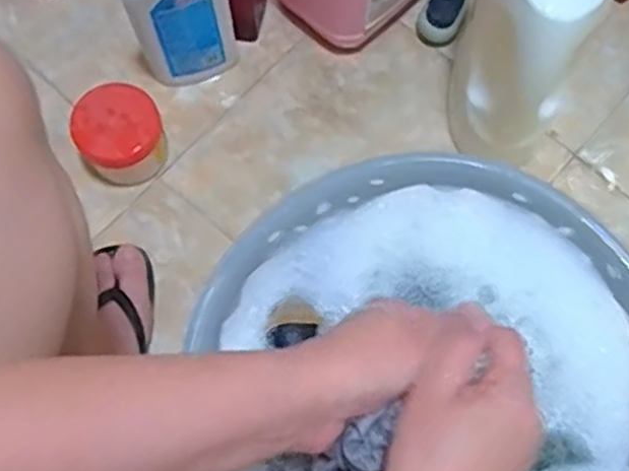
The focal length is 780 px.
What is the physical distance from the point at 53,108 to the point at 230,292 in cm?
32.0

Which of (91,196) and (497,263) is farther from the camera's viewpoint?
(91,196)

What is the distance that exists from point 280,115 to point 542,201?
0.980 ft

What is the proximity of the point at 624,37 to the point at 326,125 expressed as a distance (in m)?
0.301

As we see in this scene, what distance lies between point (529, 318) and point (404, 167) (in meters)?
0.123

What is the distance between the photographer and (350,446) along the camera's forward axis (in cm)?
38.3

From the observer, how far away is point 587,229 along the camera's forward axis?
0.483 metres

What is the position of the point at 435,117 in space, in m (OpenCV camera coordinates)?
(0.114, -0.112, 0.734)

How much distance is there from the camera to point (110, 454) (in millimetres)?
307

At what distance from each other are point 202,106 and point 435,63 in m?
0.220

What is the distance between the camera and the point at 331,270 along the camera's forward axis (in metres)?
0.499

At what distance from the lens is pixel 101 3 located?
0.723 metres

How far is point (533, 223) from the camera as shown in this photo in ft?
1.611

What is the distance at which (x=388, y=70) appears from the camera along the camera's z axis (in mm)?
735

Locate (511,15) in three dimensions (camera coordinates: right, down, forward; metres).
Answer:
(0.141, -0.158, 0.557)

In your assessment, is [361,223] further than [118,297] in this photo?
No

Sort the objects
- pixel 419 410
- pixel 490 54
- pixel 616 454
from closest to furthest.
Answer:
pixel 419 410, pixel 616 454, pixel 490 54

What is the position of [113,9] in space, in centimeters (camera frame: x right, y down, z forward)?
(-18.3, -20.6, 72.5)

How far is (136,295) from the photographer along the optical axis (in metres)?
0.660

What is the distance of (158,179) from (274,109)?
0.123 meters

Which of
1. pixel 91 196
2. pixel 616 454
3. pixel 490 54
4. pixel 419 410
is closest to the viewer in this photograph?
pixel 419 410

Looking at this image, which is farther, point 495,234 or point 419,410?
point 495,234

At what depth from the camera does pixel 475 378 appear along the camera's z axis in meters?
0.371
